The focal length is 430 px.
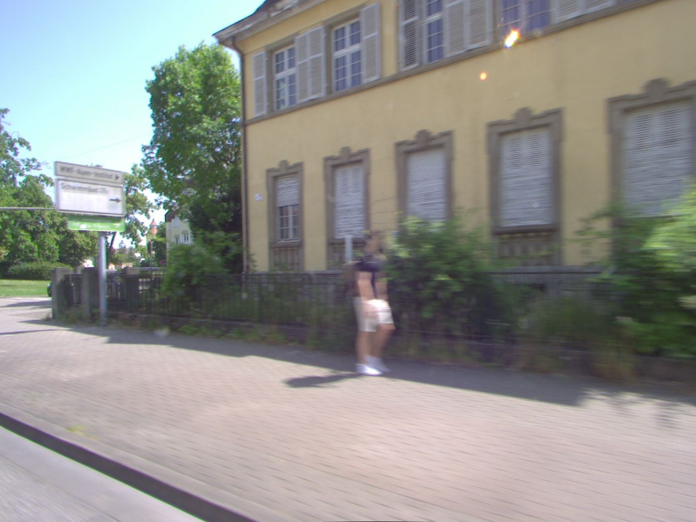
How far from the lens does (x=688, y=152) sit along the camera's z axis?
736 cm

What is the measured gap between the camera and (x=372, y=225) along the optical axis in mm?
11380

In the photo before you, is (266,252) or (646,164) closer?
(646,164)

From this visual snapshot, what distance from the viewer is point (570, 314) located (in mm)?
5744

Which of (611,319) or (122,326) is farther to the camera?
(122,326)

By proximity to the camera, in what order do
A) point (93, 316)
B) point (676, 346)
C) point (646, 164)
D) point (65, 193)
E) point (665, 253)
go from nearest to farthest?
1. point (676, 346)
2. point (665, 253)
3. point (646, 164)
4. point (65, 193)
5. point (93, 316)

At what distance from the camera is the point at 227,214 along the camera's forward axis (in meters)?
22.2

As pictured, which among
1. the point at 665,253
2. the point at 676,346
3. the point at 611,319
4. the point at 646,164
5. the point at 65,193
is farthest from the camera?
the point at 65,193

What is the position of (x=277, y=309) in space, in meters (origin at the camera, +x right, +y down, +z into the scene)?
(-1.38, 0.92, 8.54)

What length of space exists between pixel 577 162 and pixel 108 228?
11.1m

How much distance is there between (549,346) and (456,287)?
55.8 inches

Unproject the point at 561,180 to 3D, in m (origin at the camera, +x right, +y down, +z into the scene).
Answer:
(4.37, -1.59, 8.50)

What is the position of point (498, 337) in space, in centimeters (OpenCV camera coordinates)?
(206, 100, 569)

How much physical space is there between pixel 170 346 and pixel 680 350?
788 cm

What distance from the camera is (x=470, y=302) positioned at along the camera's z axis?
6245 millimetres

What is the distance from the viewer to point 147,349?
7.86 m

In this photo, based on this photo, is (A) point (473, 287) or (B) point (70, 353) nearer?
(A) point (473, 287)

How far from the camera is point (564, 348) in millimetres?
5377

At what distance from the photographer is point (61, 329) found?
35.4 feet

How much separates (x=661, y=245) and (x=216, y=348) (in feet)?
22.7

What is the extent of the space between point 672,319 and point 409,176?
711 centimetres

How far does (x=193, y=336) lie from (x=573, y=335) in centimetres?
716

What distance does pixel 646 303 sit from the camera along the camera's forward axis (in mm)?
4914
